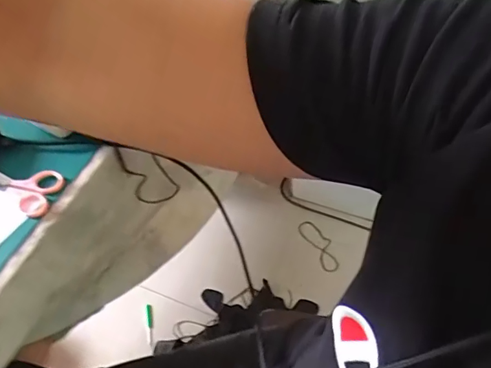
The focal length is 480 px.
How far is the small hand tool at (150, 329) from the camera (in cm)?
119.1
